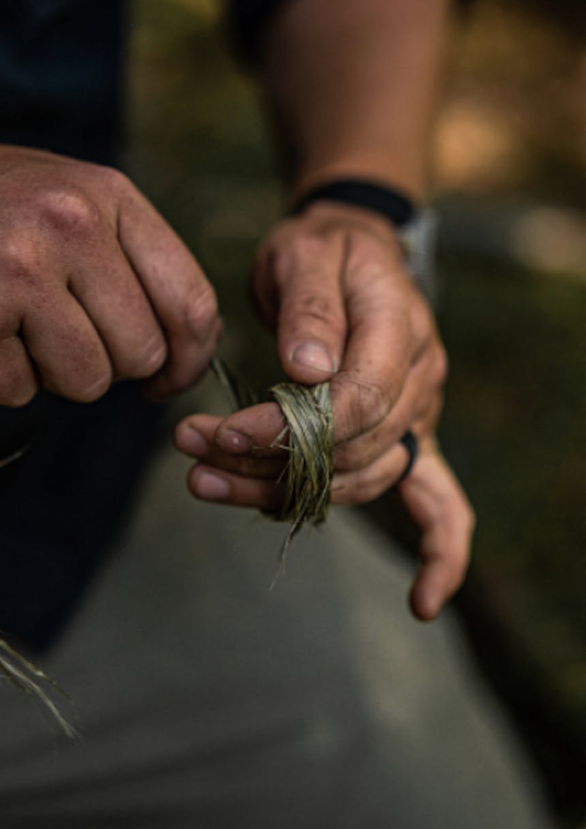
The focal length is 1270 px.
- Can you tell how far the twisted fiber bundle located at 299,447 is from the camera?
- around 43.6 centimeters
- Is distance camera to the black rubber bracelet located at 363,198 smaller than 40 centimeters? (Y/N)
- N
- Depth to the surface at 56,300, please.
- around 42.1 centimeters
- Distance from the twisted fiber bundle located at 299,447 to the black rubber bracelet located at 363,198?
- around 19.3 centimeters
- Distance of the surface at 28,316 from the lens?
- around 42.1 centimeters
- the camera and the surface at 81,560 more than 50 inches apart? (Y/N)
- N
